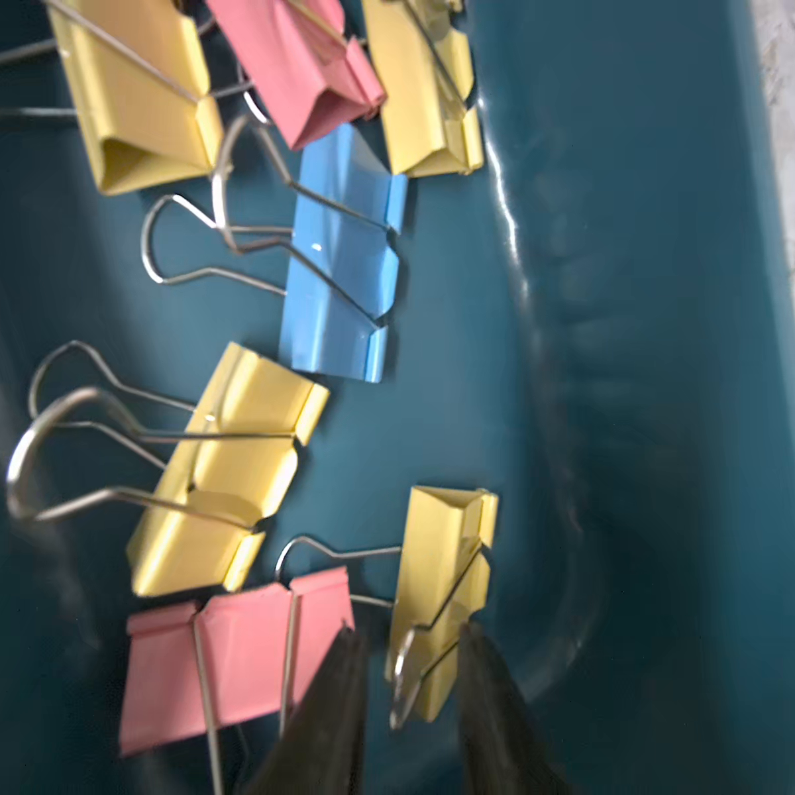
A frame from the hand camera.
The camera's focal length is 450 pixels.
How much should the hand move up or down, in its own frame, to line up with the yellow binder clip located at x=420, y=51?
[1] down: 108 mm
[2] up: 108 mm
[2] up: 108 mm
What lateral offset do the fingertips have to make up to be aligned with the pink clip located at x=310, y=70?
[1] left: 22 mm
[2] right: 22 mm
[1] left: 22 mm
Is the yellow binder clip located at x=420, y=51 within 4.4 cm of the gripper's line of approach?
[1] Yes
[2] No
[2] No
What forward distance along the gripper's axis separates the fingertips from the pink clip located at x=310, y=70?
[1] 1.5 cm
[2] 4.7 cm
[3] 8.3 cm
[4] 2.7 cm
[2] 4.7 cm
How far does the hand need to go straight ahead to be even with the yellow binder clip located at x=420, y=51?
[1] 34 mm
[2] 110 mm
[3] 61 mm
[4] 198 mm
[3] 61 mm
